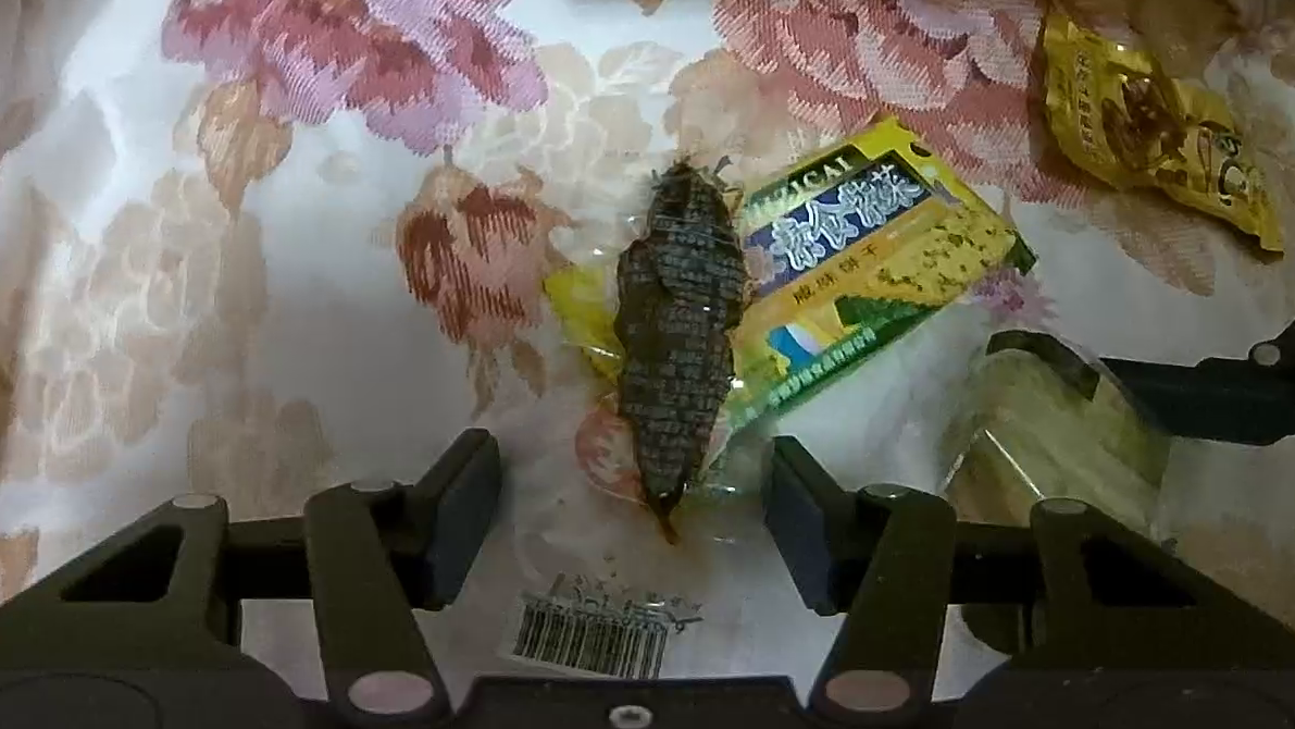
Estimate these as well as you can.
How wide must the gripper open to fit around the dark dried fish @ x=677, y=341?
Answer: 0.023 m
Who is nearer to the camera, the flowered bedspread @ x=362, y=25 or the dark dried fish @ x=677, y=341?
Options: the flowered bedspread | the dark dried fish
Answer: the dark dried fish
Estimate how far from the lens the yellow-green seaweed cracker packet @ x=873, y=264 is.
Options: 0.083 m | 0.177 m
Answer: 0.177 m
